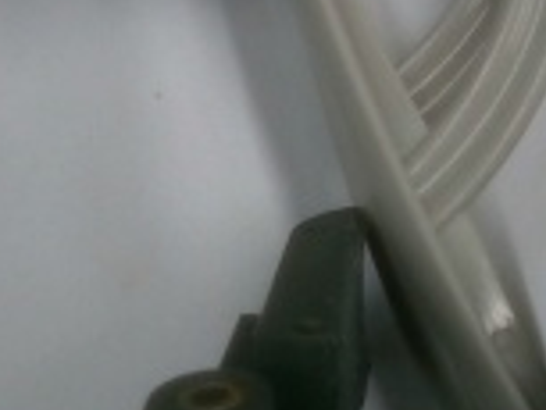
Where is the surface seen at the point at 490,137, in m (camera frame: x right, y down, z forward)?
(0.028, -0.009, 0.095)

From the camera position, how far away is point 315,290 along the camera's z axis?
0.076 metres

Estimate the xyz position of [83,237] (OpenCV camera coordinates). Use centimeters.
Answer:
(-2.6, 0.5, 11.5)

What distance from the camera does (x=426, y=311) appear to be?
88 millimetres

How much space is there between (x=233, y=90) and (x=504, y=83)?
1.70 inches

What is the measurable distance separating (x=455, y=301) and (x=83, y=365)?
0.052m

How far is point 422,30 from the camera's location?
4.92 inches

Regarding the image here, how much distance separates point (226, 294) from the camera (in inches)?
4.45

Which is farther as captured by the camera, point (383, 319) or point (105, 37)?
point (105, 37)

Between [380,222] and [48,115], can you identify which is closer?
[380,222]

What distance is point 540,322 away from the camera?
96 millimetres

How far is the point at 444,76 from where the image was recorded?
0.321 feet

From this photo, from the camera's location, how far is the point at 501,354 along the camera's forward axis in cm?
8.7

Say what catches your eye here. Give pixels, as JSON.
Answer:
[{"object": "grey plastic hanger", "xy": [422, 222]}]

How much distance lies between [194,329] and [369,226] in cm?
3.3

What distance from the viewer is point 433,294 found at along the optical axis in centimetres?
8.7

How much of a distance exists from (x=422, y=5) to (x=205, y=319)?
6.2cm

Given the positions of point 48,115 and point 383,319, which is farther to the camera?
point 48,115
